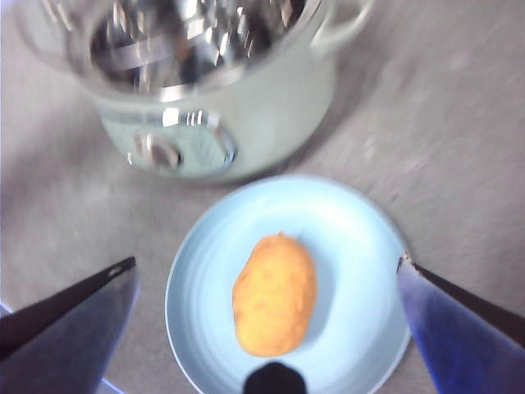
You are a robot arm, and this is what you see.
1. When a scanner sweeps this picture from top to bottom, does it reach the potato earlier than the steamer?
no
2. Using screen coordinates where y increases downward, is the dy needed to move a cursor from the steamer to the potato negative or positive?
positive
